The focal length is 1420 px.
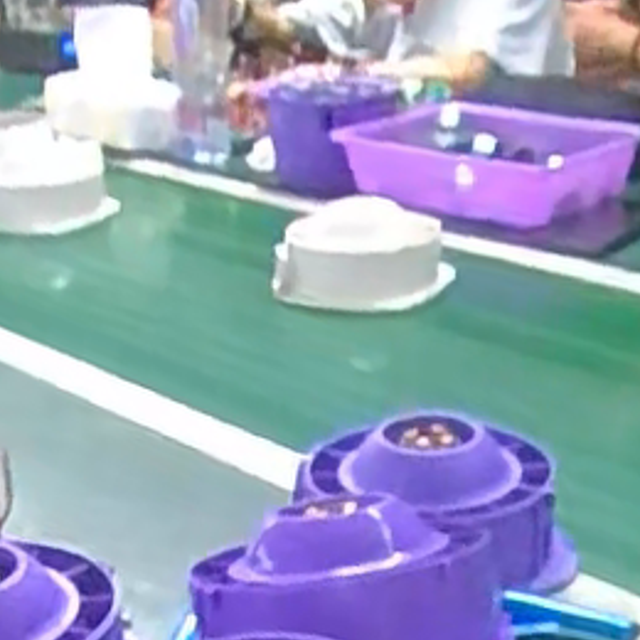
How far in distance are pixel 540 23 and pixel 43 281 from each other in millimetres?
1006

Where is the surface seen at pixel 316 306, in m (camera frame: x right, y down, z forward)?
(-0.003, -0.011, 1.222)

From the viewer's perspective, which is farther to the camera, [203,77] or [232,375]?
[203,77]

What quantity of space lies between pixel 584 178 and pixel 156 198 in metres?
0.517

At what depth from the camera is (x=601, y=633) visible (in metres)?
0.630

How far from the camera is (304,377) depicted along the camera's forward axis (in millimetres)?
1068

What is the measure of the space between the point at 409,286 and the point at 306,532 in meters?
0.639

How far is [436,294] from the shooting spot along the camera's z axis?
1.234 metres

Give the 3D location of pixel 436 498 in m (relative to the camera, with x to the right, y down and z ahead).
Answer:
(0.060, 0.091, 0.722)

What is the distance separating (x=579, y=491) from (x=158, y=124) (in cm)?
110.2

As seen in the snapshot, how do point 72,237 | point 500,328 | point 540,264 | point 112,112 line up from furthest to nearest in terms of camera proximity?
point 112,112 > point 72,237 > point 540,264 > point 500,328

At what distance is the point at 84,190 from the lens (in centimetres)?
156.0

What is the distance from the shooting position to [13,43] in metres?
2.635

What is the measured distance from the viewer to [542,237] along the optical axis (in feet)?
4.509

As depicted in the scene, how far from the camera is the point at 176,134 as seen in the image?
1.830m

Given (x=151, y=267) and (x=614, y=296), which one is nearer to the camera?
(x=614, y=296)

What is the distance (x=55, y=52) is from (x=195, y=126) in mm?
780

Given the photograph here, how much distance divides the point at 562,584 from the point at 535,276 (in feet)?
1.852

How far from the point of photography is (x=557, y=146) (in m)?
1.530

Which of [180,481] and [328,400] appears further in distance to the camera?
[328,400]

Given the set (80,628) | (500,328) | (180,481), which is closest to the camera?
(80,628)

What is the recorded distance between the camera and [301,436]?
35.56 inches

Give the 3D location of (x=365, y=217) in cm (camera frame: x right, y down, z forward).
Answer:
(4.2, -9.2, 130.7)
